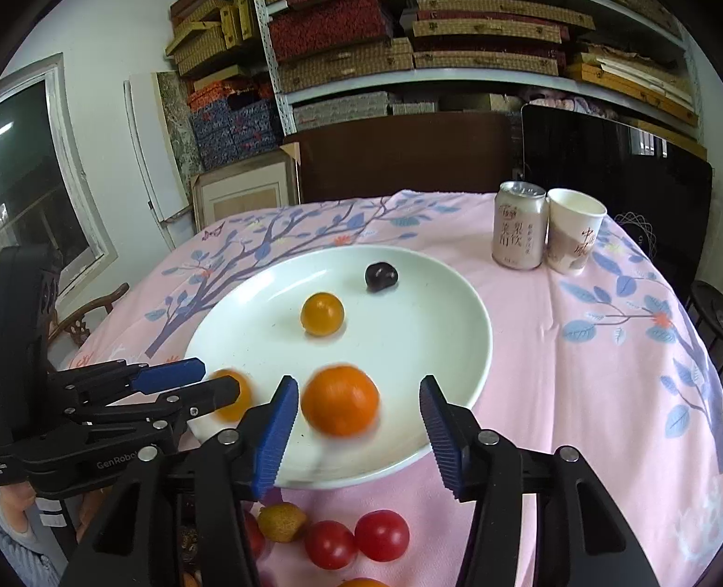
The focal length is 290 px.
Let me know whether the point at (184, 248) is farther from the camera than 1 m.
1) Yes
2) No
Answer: 2
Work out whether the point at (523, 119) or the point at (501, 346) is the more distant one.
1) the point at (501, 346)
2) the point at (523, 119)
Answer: 2
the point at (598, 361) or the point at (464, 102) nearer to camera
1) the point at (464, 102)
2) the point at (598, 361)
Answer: 2
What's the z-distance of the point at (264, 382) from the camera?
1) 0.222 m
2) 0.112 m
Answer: 1
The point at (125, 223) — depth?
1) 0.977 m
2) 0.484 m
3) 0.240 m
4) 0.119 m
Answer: 1
